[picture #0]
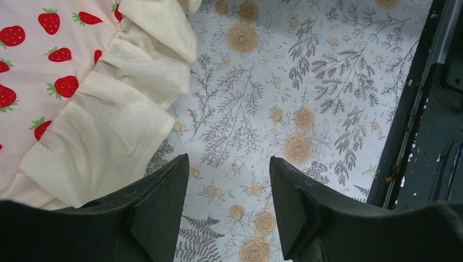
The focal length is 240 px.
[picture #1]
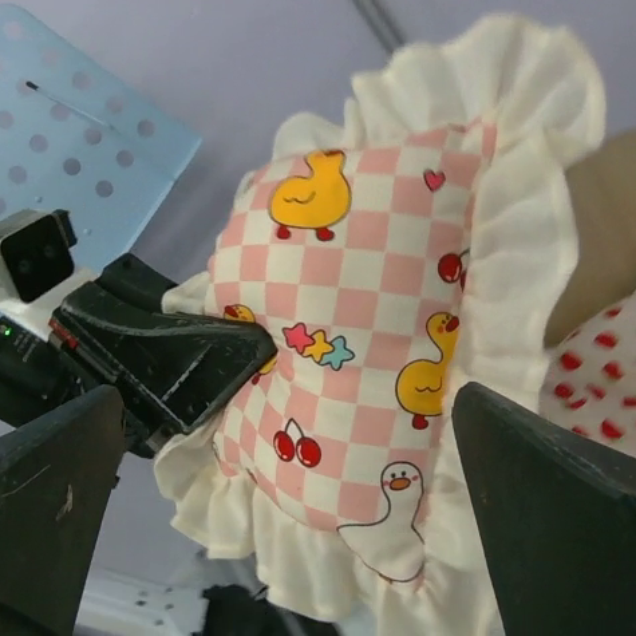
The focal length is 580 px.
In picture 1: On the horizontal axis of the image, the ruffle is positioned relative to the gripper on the right.
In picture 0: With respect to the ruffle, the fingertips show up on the right side of the frame.
